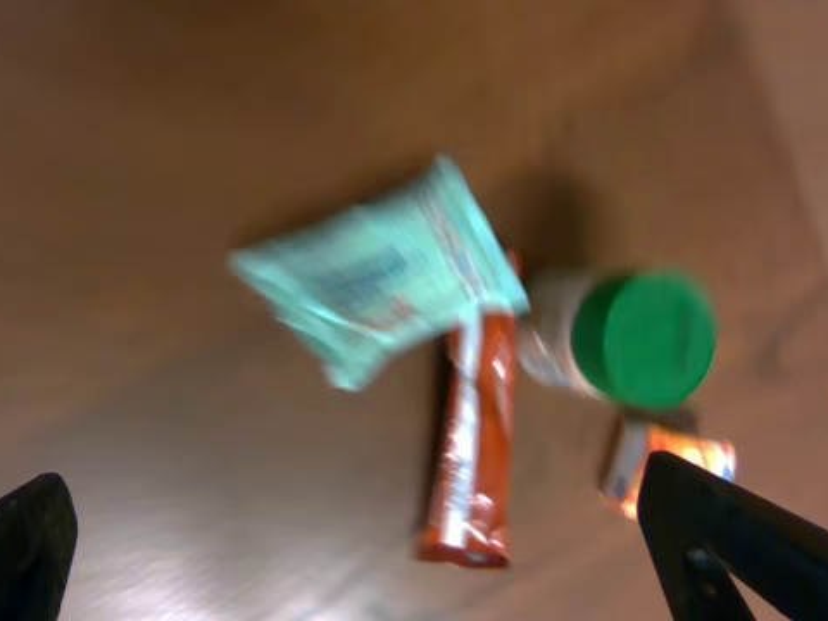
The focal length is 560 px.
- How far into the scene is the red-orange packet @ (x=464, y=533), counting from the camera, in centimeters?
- 30.5 centimeters.
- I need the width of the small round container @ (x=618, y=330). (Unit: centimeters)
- 5.9 centimeters.
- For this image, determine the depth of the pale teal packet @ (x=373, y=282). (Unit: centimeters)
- 28.4 centimeters.
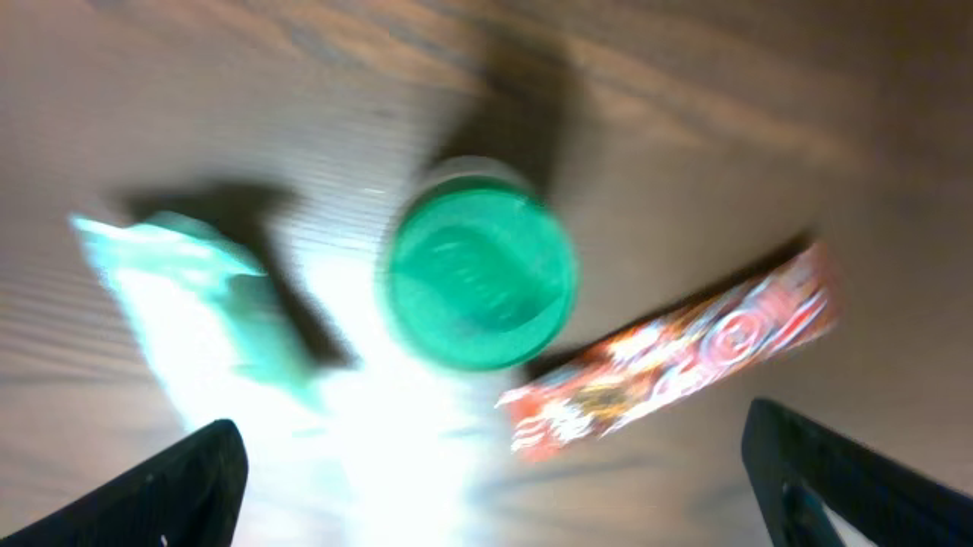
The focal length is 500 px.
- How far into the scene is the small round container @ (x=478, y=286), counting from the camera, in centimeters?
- 15.2 centimeters.
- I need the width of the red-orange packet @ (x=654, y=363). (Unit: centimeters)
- 4.1 centimeters.
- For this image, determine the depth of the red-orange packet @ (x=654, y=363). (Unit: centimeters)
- 25.6 centimeters.
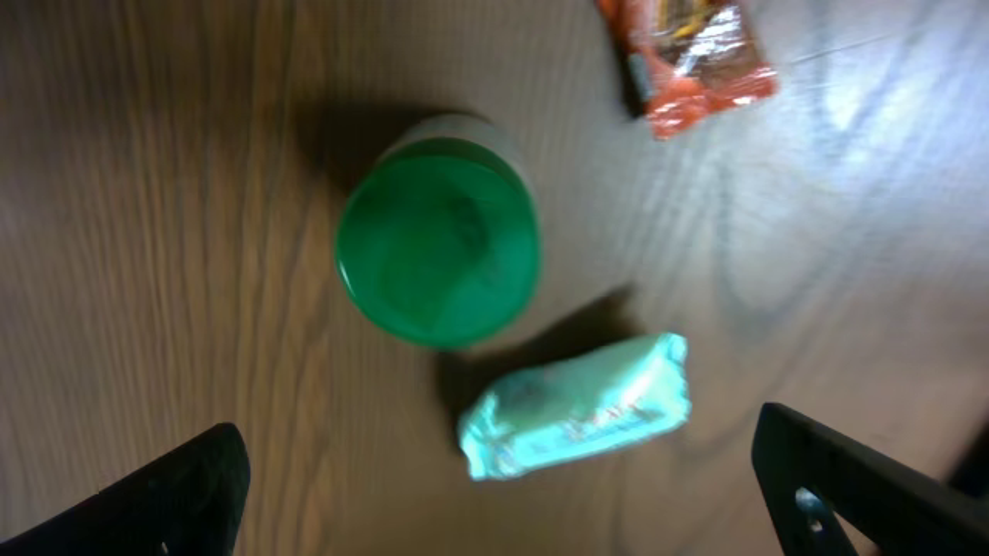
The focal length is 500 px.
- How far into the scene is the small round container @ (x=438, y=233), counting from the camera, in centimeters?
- 15.2 centimeters.
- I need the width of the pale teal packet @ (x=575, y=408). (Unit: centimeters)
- 4.7 centimeters.
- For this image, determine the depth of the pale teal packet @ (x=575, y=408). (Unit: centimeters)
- 23.3 centimeters.
